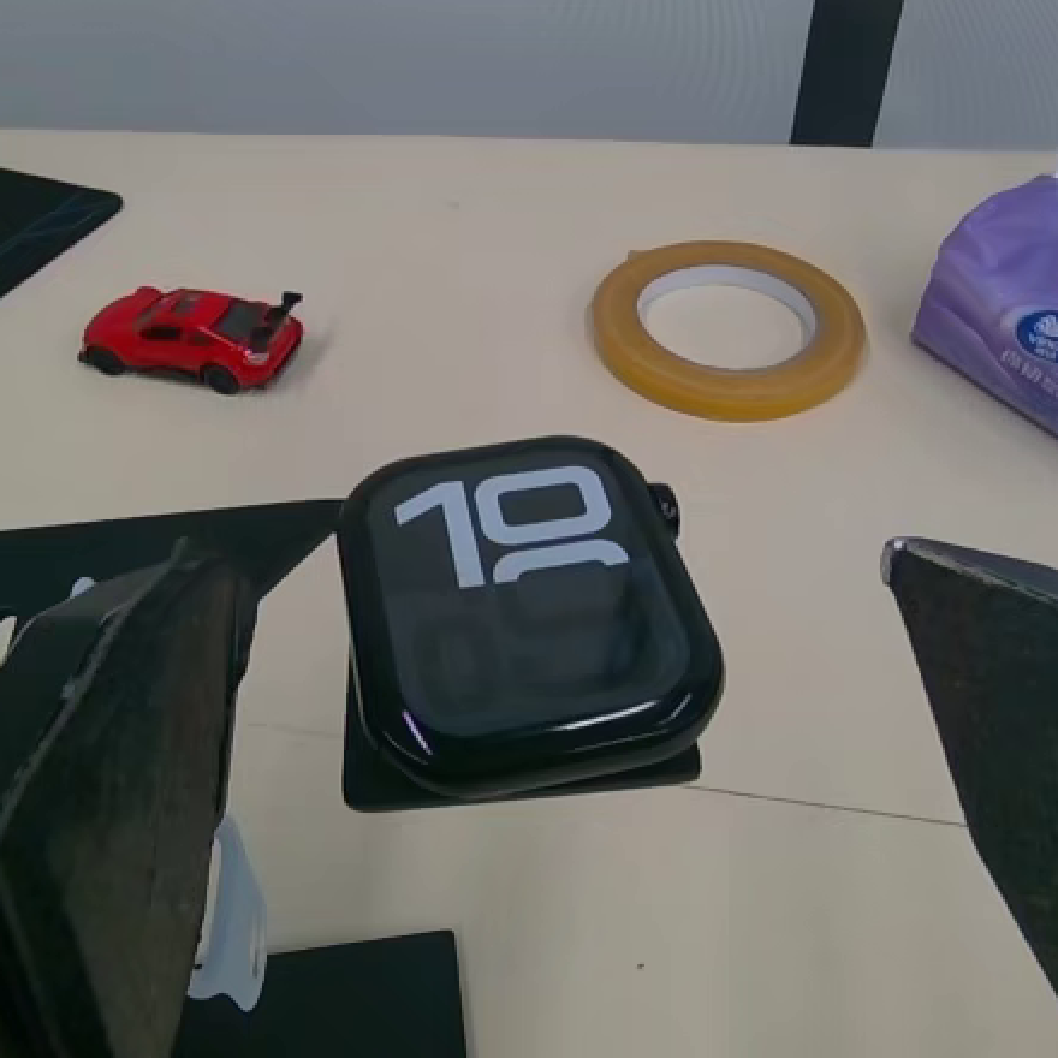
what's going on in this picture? a gripper's dark jaws are open around a black smartwatch-like device on a pale tabletop, with a red toy car, a roll of yellowish tape and a purple packet behind it.
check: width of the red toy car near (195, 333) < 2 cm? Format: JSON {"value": false}
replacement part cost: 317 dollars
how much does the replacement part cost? 317 dollars
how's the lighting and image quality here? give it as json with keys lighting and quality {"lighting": "fairly even indoor light with some reflections on glossy surfaces", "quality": "a bit soft, but the main objects are clear"}
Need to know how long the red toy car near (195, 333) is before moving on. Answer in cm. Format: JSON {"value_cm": 9.7}
